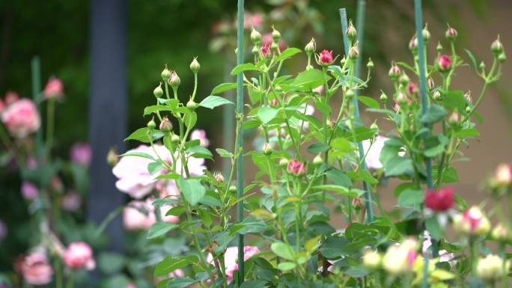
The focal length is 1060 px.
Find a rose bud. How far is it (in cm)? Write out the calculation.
Position in the image: (472, 222)
Edges: (453, 219), (489, 224)
Size in pixels = √((489 - 453)² + (224 - 219)²) = 36 px
Physical size ≈ 5.3 cm
Depth = focal length · physical size / size in pixels = 1060 · 5.3 / 36 = 156.1 cm
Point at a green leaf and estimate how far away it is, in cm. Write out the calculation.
Position in the image: (174, 264)
Edges: (155, 270), (197, 257)
Size in pixels = √((197 - 155)² + (270 - 257)²) = 44 px
Physical size ≈ 7.8 cm
Depth = focal length · physical size / size in pixels = 1060 · 7.8 / 44 = 187.9 cm
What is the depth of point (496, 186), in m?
1.553
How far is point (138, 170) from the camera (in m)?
2.123
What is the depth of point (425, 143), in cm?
169.8
